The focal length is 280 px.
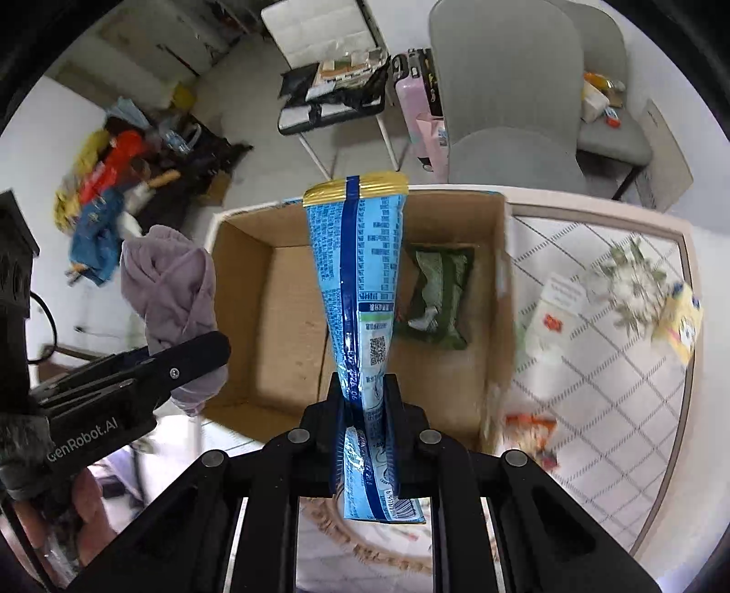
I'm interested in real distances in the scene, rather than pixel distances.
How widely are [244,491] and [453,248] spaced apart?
0.32m

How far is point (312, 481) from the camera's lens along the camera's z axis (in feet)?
0.21

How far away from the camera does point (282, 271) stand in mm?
403

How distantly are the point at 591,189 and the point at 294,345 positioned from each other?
81.9cm

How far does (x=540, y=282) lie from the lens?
291mm

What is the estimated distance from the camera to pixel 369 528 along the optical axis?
0.31 m

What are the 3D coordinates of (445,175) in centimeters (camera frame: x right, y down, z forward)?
(33.6, -54.0, 100.5)

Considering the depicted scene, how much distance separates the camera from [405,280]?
33.3 centimetres

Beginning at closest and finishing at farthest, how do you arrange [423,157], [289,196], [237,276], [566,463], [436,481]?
[436,481] → [566,463] → [237,276] → [423,157] → [289,196]

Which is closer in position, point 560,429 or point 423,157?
point 560,429

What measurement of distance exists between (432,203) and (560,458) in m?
0.34

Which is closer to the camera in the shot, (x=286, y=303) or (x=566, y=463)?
(x=566, y=463)

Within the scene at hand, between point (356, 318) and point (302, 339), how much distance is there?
28.9cm

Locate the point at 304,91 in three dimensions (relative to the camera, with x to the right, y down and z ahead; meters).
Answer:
(-0.238, -0.897, 0.881)

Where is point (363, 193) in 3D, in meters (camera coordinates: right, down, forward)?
(0.001, -0.045, 0.103)

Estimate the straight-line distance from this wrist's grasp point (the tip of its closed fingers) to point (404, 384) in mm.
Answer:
204

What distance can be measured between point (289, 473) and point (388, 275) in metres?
0.07

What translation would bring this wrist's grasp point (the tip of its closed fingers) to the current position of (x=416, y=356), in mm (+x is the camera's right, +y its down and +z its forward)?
(62, 18, 193)

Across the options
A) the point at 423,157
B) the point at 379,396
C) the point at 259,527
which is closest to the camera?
the point at 259,527

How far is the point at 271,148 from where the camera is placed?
5.028 ft

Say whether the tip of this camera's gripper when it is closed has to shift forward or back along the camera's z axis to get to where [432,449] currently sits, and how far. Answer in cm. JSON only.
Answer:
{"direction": "back", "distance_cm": 5.6}

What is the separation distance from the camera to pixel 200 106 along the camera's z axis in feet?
7.17

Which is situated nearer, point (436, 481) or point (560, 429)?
point (436, 481)

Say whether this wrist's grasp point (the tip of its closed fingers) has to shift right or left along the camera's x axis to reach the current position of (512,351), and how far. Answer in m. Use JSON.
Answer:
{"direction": "right", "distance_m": 0.115}

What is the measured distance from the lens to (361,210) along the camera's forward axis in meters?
0.10

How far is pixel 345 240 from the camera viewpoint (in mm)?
103

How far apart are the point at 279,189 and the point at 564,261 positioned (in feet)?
4.86
